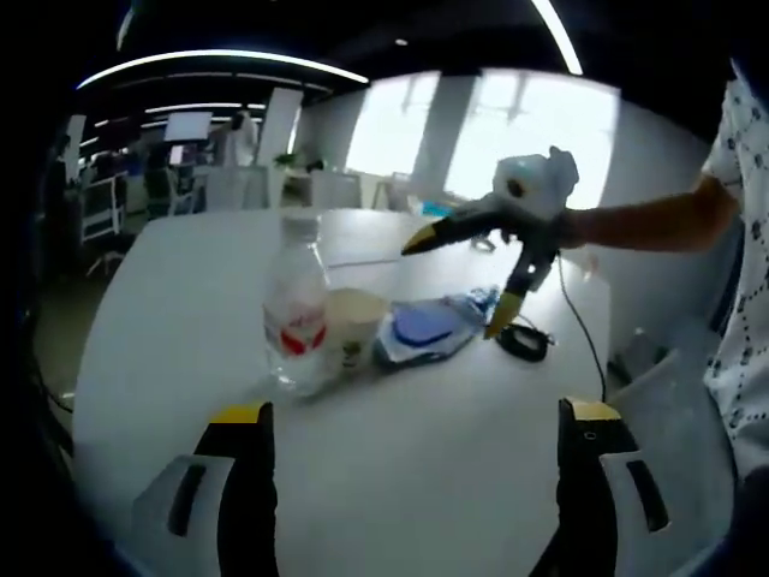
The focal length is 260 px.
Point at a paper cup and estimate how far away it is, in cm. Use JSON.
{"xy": [356, 311], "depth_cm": 26.4}
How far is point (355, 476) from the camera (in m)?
0.176
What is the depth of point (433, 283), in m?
0.589
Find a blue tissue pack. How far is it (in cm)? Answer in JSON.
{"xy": [423, 331], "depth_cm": 38.4}
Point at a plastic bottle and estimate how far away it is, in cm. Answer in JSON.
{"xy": [297, 285], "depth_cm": 18.3}
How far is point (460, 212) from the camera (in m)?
0.281
